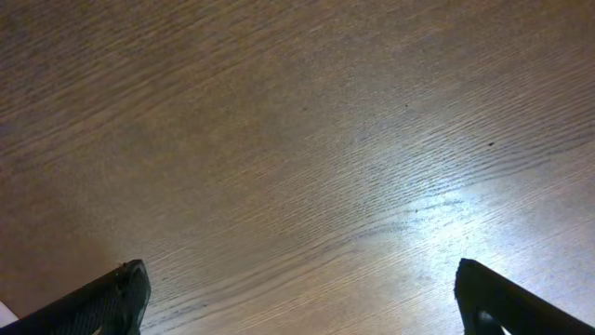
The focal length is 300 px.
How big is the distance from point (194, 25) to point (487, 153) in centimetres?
23.2

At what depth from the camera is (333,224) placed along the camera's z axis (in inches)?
9.43

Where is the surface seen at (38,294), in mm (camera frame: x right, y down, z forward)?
(-197, 99, 230)

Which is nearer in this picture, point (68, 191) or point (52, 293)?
point (68, 191)

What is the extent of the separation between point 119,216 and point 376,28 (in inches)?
8.73

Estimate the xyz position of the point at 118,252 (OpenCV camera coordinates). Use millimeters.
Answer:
(-134, 65, 227)

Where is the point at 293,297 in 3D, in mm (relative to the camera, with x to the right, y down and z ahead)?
(-1, 112, 258)

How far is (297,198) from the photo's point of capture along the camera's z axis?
22.9cm

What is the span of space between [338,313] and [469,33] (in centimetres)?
24.5

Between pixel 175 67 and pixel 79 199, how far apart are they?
0.382 ft

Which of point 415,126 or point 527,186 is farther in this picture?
point 527,186

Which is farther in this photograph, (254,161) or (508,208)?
(508,208)

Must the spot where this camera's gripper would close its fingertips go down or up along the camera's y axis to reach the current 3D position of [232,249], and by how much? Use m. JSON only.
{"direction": "down", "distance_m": 0.031}

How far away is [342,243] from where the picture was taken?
246 millimetres

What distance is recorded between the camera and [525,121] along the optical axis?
23.0cm

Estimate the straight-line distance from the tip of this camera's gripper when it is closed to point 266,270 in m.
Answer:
0.161

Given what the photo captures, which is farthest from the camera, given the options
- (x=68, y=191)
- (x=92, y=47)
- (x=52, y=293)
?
(x=52, y=293)

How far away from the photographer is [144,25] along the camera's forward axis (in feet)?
0.597

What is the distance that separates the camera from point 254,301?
25.5 cm

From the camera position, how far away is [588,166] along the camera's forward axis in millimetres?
249

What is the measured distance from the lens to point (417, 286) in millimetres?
269

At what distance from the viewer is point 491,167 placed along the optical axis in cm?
23.9

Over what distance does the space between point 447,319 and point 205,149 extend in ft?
0.897

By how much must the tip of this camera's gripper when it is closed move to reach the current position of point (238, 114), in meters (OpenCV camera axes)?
(-0.038, -0.070, 0.110)

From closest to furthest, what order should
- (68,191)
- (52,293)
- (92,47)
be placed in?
(92,47), (68,191), (52,293)

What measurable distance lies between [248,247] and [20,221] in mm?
161

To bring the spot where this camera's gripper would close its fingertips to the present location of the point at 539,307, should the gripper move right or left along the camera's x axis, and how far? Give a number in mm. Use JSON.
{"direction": "right", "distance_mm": 54}
